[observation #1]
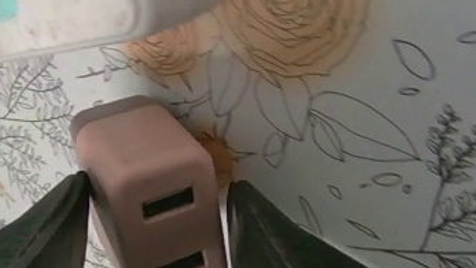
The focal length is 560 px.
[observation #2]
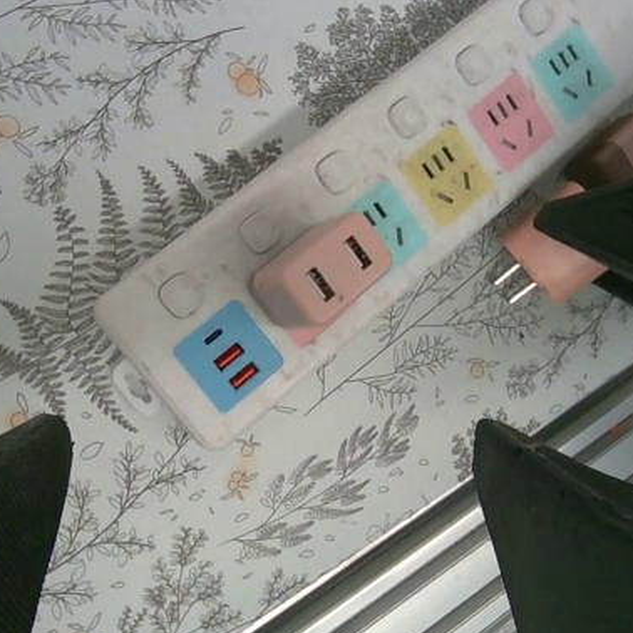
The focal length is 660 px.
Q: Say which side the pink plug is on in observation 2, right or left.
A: Right
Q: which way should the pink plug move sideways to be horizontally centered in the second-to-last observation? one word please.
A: Right
